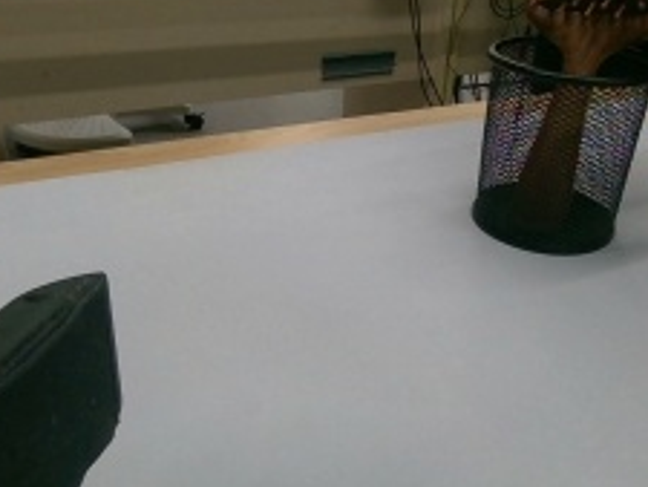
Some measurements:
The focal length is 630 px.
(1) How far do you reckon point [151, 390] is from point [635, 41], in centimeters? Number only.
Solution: 31
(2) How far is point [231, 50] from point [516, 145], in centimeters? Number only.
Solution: 127
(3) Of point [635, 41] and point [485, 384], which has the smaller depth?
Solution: point [485, 384]
